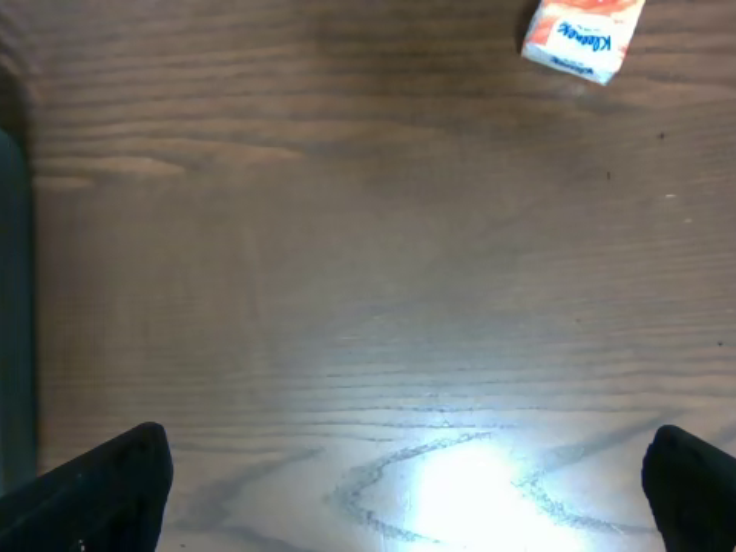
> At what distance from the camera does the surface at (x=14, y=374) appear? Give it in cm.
32.0 centimetres
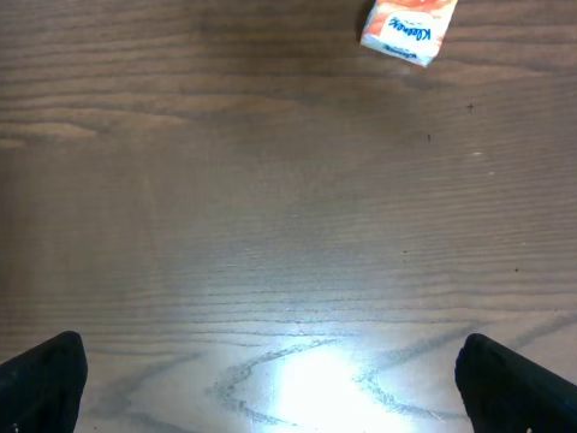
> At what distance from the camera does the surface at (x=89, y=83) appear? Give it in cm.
30.6 centimetres
